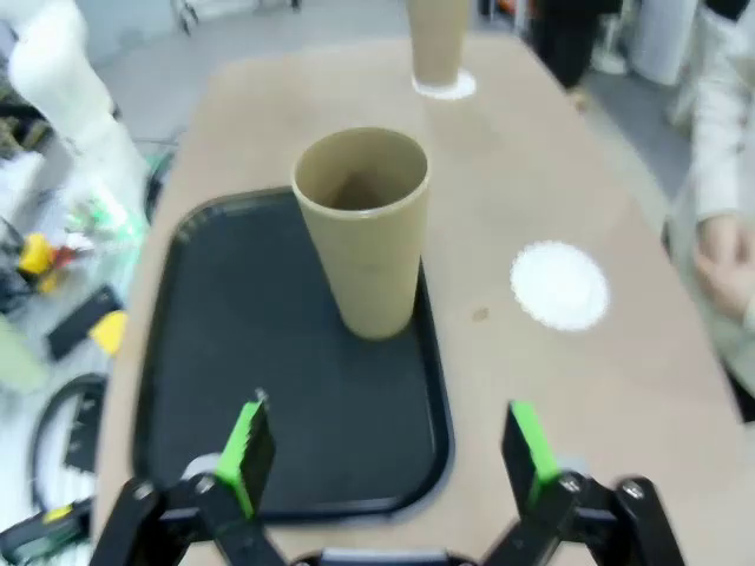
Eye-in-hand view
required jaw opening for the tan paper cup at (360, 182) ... 0.073 metres
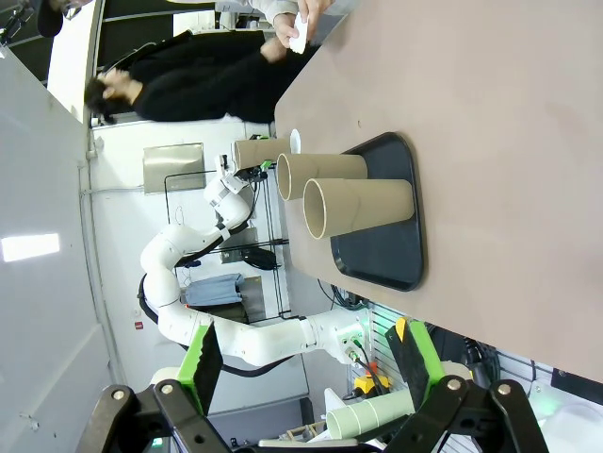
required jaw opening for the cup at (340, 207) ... 0.071 metres
